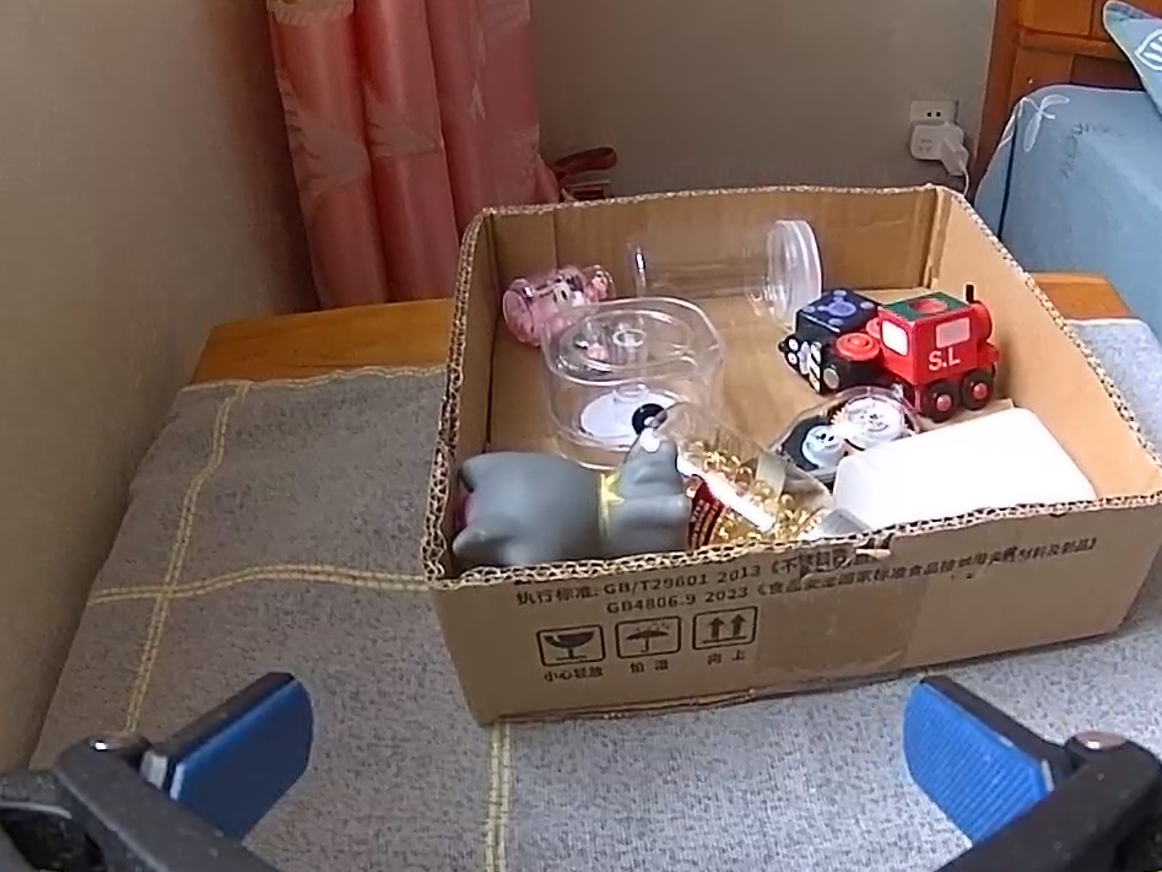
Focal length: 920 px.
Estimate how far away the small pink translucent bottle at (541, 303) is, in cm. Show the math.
Physical size ≈ 5.6 cm
Edges: (507, 327), (597, 265)
Size in pixels = √((597 − 507)² + (327 − 265)²) = 109 px
Distance = focal length × physical size ÷ size in pixels = 920 × 5.6 ÷ 109 = 47.3 cm
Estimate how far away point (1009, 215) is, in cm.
120.5
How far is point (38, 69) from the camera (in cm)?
33.6
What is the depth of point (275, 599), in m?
0.347
